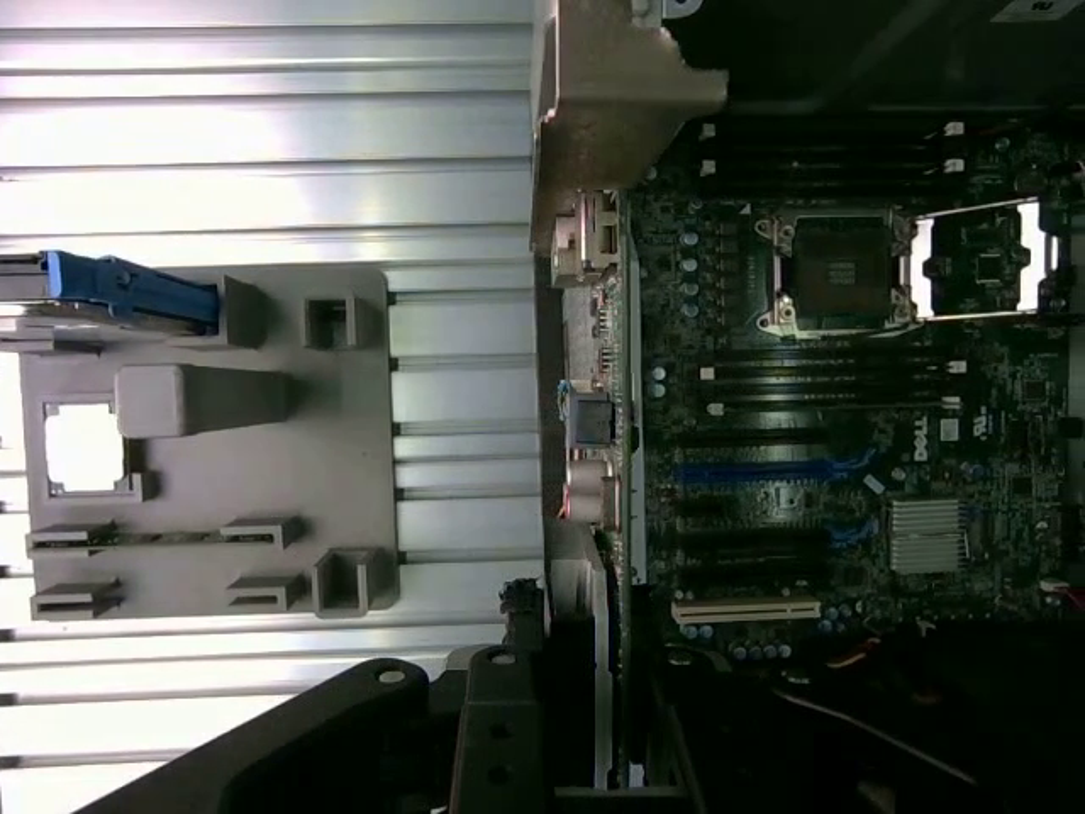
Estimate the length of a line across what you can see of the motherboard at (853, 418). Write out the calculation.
Physical span ≈ 30.4 cm
Opposite edges: (852, 123), (855, 632)
Span in the image = √((855 - 852)² + (632 - 123)²) = 509 px
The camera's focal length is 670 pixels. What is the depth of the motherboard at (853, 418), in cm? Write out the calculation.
Depth = focal length · physical span / span in the image = 670 · 30.4 / 509 = 40.0 cm
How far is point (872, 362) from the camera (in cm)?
39.6
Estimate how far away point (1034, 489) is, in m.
0.405
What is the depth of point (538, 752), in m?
0.080
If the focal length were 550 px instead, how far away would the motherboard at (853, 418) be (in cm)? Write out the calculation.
Depth = focal length · physical span / span in the image = 550 · 30.4 / 509 = 32.8 cm
